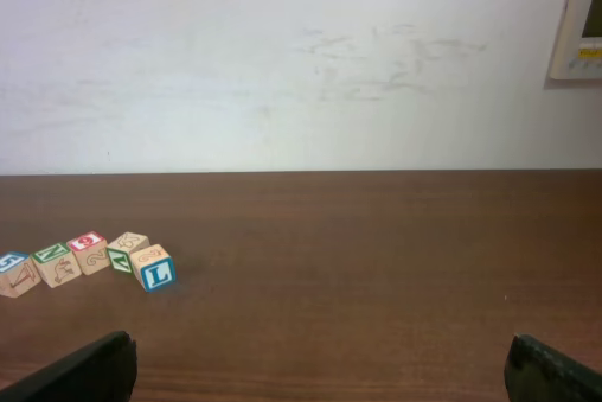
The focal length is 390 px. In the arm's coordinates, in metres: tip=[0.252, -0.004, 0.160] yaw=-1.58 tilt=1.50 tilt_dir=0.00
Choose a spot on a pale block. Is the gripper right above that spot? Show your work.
Pale block: pixel (89, 244)
Going straight down, the gripper lands: below the image
Offset right in the image ≈ -0.247 m
Offset up in the image ≈ 0.267 m
Image right, in the arm's axes = (cos(yaw), sin(yaw)) = (cos(-1.58), sin(-1.58)) = (-0.009, -1.000)
Image up, in the arm's axes = (-sin(yaw), cos(yaw)) = (1.000, -0.009)
Move = offset right × image right + offset up × image up = -0.247 × (-0.009, -1.000) + 0.267 × (1.000, -0.009) = (0.269, 0.245) m
New position = tip + move = (0.252, -0.004) + (0.269, 0.245) = (0.521, 0.241) m
Distance to move = √(0.269² + 0.245²) = 0.364 m
Lined up (within 0.02 m)? 0.364 ≥ 0.02, so no
